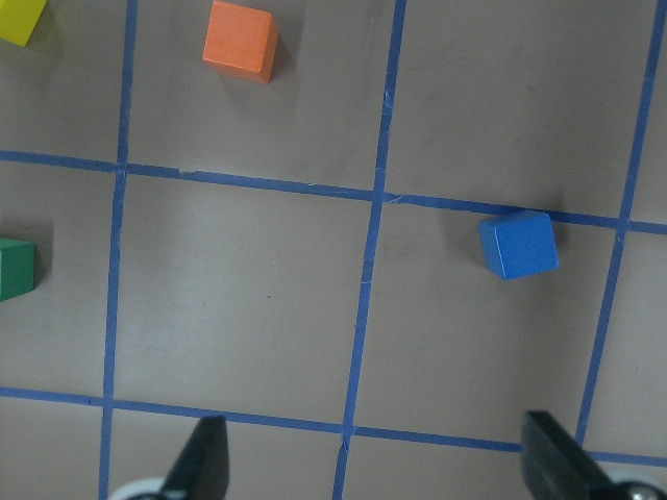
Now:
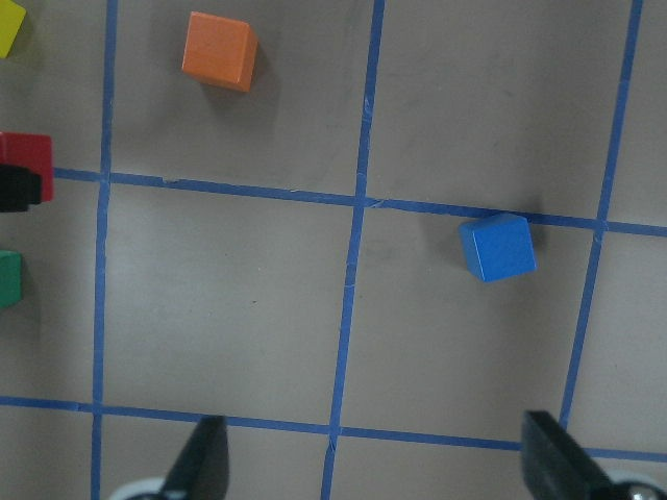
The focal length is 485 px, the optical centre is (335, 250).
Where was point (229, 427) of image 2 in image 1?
[236, 425]
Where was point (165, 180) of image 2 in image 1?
[181, 172]
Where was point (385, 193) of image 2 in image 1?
[403, 188]
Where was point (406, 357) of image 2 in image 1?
[423, 356]
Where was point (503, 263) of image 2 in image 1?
[525, 260]
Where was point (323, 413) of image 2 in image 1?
[337, 411]
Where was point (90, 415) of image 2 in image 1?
[100, 409]
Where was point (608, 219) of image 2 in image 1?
[631, 218]
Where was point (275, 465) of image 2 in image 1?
[287, 464]
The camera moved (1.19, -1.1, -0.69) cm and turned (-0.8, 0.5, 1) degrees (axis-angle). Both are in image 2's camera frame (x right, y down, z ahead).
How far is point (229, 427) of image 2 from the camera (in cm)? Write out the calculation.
Match in image 1: (236, 425)
Lens distortion: small
With the camera's turn undone = (236, 425) rotated by (0.8, -0.5, -1) degrees = (235, 419)
Shift in y = 419 - 427 = -8 px, too small to triangulate
Depth ~ 49.6 cm
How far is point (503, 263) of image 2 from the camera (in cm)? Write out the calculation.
Match in image 1: (525, 260)
Lens distortion: small
With the camera's turn undone = (525, 260) rotated by (0.8, -0.5, -1) degrees = (520, 250)
Shift in x = 520 - 503 = 17 px
Pixels from centre = 520 - 335 = 185 px
Depth = (focal length * move right - pixels from centre * move ahead) / shift = (485 * 1.19 - 185 * (-0.69)) / 17 = (577.15 - (-127.65)) / 17 = 704.8 / 17 = 41.5 cm
